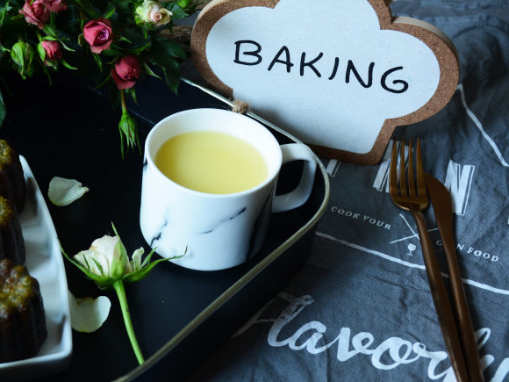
How far does the fork handle at (x=445, y=318) sit from the rose stem at (x=127, y=319)? Report lengths in meters. Digits only.
0.200

The white mug at (x=211, y=212) less wide than 0.2m? (Y/N)
Y

How wide is the rose stem at (x=127, y=319) where the fingers would close on it? Report lengths in meters. Digits only.
0.004

